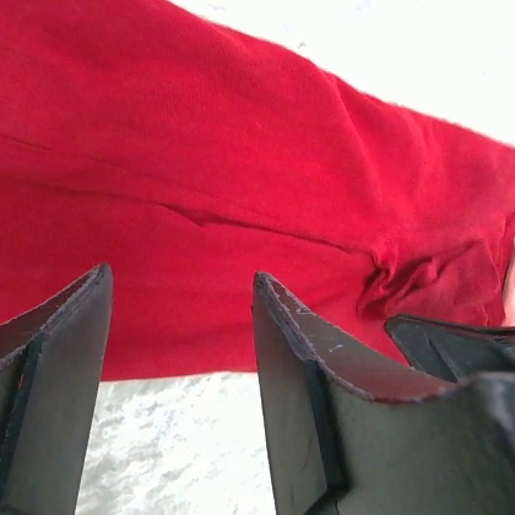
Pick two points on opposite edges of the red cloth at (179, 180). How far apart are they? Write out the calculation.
Physical size ≈ 22.8 cm
Edges: (179, 9), (179, 373)
Apparent size = 373 − 9 = 364 px
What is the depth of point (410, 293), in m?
0.41
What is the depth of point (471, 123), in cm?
46.5
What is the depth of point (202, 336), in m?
0.33
